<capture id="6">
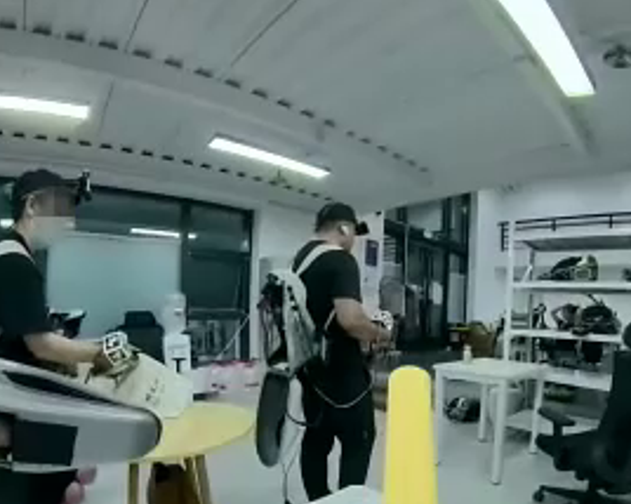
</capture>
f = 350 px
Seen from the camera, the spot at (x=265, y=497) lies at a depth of 6.0 feet.
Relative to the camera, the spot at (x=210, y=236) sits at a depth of 17.0 feet.
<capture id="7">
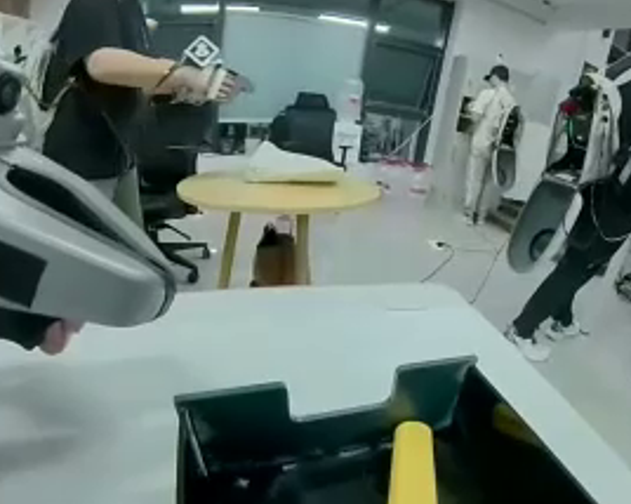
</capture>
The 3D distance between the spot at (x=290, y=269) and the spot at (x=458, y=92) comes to 11.8 feet.
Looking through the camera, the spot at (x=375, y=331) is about 0.8 feet away.
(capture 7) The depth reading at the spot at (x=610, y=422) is 3.4 feet.
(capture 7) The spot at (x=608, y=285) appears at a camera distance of 5.3 feet.
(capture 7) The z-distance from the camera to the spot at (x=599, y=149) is 3.6 feet.
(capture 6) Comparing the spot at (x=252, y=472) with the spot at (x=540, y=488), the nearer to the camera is the spot at (x=540, y=488).
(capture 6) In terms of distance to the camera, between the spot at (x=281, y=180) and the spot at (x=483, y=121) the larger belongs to the spot at (x=281, y=180).
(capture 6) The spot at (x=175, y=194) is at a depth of 16.2 feet.
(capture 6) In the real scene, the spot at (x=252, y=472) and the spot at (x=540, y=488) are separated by 6.3 feet, point to point.
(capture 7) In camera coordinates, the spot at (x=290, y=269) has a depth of 4.1 feet.
